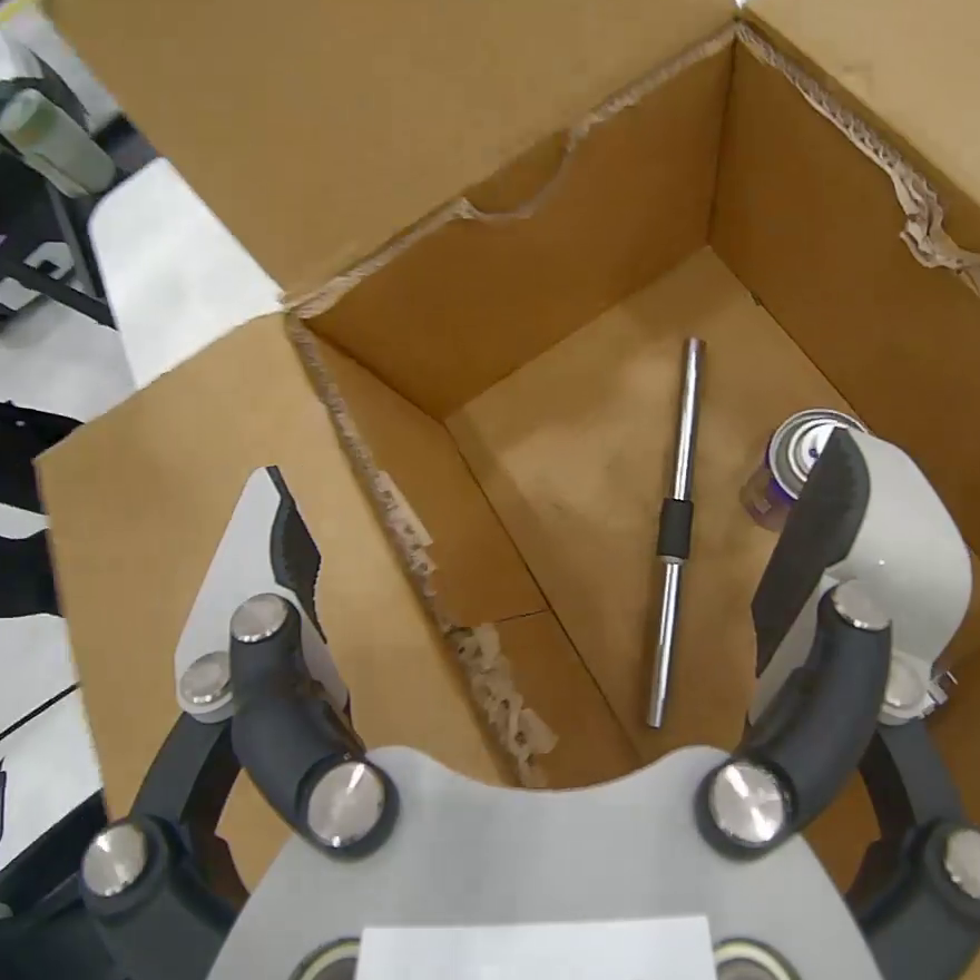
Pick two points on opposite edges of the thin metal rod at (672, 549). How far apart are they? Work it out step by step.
Physical size ~ 21.9 cm
Endpoints: (659, 728), (689, 339)
Apparent size = sqrt((689 - 659)**2 + (728 - 339)**2) = 390 px
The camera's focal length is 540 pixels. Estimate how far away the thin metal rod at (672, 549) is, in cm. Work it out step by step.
Distance = focal length * physical size / apparent size = 540 * 21.9 / 390 = 30.3 cm
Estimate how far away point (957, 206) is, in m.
0.183
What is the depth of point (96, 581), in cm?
18.9
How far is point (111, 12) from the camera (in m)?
0.157
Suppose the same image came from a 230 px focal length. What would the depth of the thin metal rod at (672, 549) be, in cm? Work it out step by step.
Distance = focal length * physical size / apparent size = 230 * 21.9 / 390 = 12.9 cm
